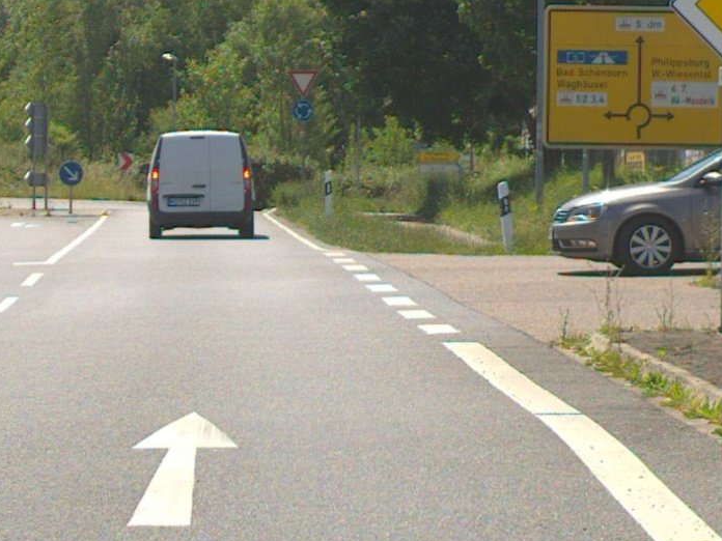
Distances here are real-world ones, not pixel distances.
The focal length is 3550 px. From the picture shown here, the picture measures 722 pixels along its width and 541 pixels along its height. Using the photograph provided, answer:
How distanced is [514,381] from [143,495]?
6.74m

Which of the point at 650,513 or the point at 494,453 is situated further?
the point at 494,453

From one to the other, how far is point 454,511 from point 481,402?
5.40 metres

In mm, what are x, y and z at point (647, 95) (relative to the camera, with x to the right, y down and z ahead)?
(4920, -2987, 61018)

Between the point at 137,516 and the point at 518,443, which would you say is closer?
the point at 137,516

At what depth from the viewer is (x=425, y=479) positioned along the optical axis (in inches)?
619

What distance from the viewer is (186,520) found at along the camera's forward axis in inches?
558

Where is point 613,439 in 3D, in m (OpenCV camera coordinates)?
(1.23, 0.82, 17.33)

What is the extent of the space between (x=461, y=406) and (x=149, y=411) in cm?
171

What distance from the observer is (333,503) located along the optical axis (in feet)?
48.8

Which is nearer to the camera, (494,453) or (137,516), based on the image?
(137,516)

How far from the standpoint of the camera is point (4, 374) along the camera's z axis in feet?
75.0

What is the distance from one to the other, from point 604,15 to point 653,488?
46209 mm

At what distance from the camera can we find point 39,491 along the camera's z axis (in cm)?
1529

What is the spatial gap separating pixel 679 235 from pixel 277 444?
64.7 feet

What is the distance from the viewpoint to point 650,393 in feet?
67.7

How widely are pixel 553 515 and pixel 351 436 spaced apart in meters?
3.58

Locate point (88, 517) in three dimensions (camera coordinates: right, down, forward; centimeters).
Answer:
(-110, 99, 1440)

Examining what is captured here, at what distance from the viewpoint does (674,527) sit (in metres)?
13.9

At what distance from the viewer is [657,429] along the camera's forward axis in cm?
1777

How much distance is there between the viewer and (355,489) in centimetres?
1533
